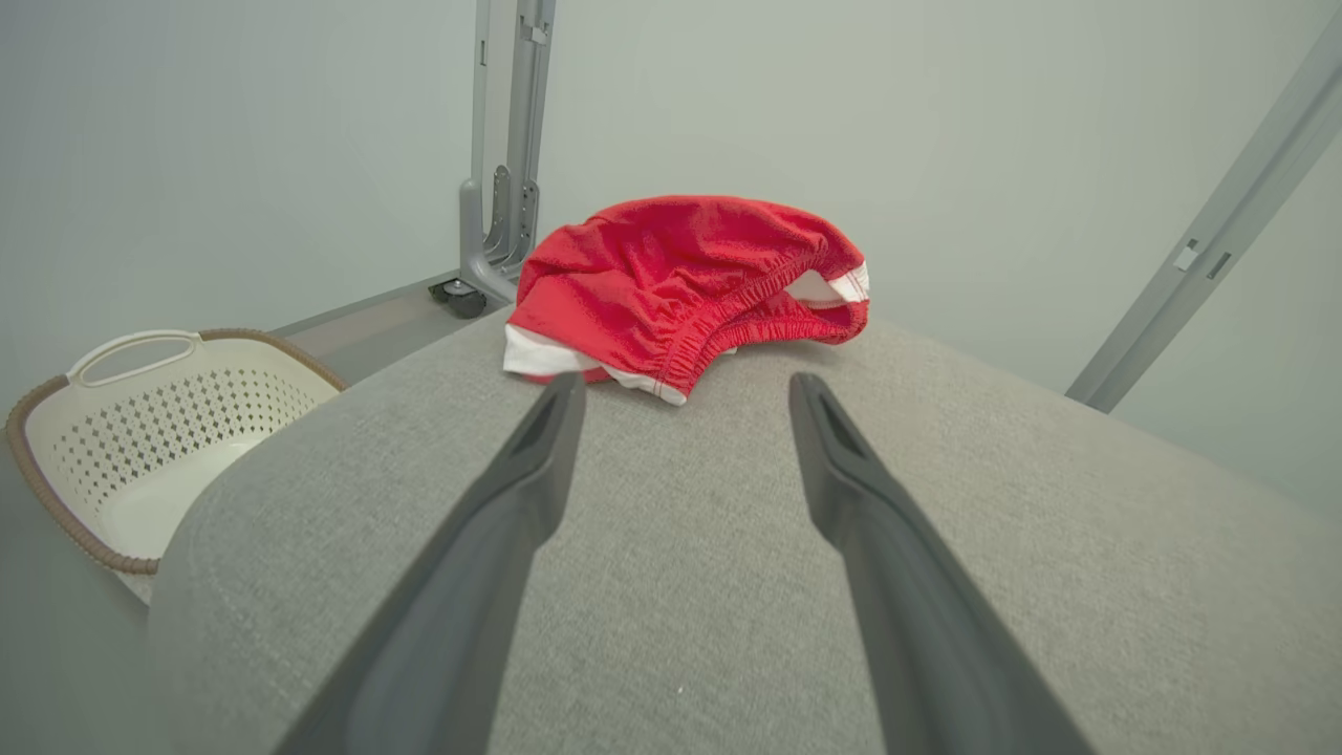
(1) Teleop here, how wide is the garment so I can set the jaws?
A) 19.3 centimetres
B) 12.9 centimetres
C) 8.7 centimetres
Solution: B
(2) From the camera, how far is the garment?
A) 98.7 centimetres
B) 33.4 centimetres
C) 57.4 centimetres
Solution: B
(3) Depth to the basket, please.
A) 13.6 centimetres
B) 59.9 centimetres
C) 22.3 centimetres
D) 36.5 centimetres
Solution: B
